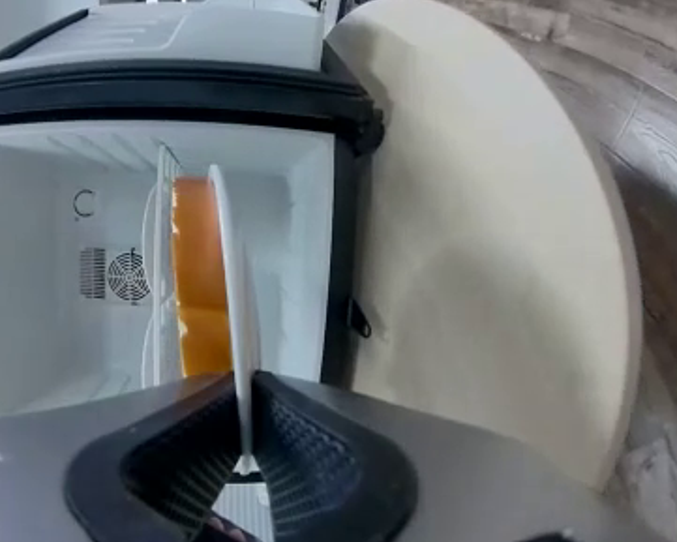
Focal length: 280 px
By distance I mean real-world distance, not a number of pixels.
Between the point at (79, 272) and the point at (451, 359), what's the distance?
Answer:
53.3cm
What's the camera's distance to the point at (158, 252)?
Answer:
25.7cm
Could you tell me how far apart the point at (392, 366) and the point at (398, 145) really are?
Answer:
20.4cm
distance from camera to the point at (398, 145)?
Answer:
25.9cm
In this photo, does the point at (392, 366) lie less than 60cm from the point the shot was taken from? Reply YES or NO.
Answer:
YES
